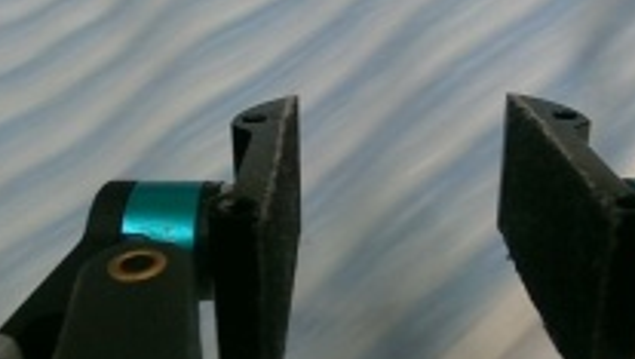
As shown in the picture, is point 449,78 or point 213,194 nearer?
point 213,194

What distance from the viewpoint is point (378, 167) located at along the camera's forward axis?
15.8cm

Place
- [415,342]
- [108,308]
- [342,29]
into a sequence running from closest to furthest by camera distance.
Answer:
[108,308] < [415,342] < [342,29]

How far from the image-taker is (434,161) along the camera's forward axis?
15.7 centimetres

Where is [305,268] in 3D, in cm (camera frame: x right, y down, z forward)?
(-0.3, 1.9, 14.8)

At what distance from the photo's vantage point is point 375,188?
15.6 centimetres

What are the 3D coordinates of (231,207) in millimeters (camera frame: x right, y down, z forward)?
(-9, 3, 74)

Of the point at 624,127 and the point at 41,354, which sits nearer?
the point at 41,354

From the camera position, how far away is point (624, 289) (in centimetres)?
7.0

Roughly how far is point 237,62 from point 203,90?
12 millimetres

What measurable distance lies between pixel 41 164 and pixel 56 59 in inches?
1.48

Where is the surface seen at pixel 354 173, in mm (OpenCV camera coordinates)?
(9, -2, 159)

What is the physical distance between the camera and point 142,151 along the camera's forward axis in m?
0.173

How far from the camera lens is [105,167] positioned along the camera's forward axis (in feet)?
0.567

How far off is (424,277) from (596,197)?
0.073m

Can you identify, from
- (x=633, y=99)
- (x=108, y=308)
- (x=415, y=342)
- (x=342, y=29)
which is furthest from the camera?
(x=342, y=29)

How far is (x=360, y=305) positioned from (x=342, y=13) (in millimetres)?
86

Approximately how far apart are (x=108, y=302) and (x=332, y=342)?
8.1cm

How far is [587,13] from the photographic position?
17.2cm

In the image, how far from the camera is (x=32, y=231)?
0.545ft

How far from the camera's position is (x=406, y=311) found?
0.457ft

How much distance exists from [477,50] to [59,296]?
0.130 metres
